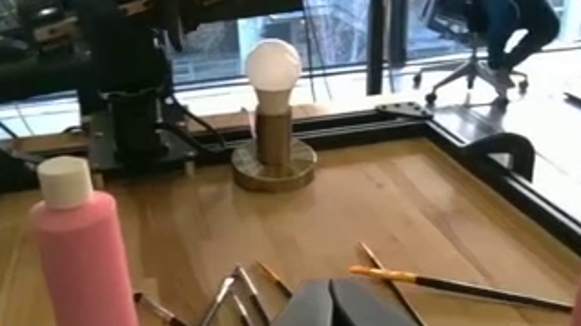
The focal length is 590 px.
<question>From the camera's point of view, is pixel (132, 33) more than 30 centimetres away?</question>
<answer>Yep.</answer>
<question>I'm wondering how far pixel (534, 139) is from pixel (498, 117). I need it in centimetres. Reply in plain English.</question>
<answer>Straight-line distance, pixel (498, 117) to pixel (534, 139): 31.2 centimetres.</answer>
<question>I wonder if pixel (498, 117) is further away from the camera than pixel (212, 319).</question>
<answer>Yep.</answer>
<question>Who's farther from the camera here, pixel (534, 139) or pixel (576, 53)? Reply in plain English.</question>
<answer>In terms of distance to the camera, between pixel (534, 139) and pixel (576, 53) the larger belongs to pixel (576, 53).</answer>
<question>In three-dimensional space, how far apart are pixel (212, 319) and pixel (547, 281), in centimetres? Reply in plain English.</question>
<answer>The direct distance between pixel (212, 319) and pixel (547, 281) works out to 27.6 centimetres.</answer>
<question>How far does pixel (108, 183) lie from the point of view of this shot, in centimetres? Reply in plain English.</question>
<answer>In camera coordinates, pixel (108, 183) has a depth of 68.5 centimetres.</answer>
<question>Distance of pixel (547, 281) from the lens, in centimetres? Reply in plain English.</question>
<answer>The camera sees pixel (547, 281) at a depth of 48.5 centimetres.</answer>
